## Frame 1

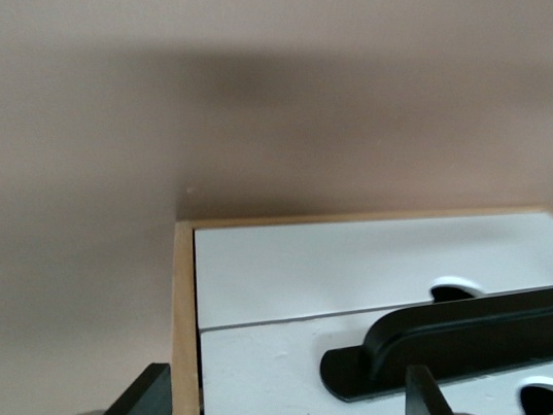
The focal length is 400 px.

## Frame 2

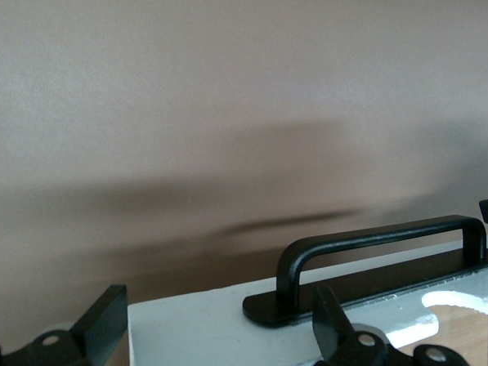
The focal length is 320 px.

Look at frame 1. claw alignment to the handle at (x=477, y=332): 0.095 m right / 0.001 m up
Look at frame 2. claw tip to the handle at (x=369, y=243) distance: 0.091 m
